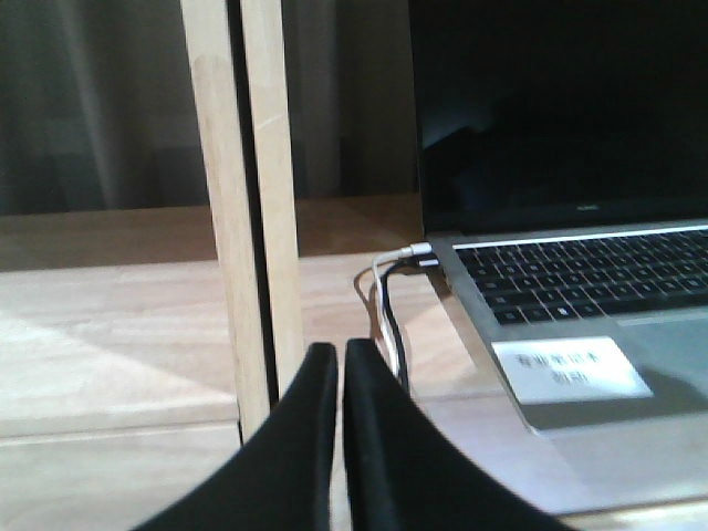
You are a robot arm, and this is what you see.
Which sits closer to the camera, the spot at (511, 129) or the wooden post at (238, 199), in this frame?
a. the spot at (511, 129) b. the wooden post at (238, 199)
b. the wooden post at (238, 199)
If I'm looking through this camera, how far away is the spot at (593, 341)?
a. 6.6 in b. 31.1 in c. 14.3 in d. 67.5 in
c. 14.3 in
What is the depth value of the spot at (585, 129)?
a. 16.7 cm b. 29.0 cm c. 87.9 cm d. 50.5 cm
d. 50.5 cm
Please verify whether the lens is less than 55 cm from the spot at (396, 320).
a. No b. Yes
b. Yes
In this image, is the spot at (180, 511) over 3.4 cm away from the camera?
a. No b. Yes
b. Yes
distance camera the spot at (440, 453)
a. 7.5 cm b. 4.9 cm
a. 7.5 cm
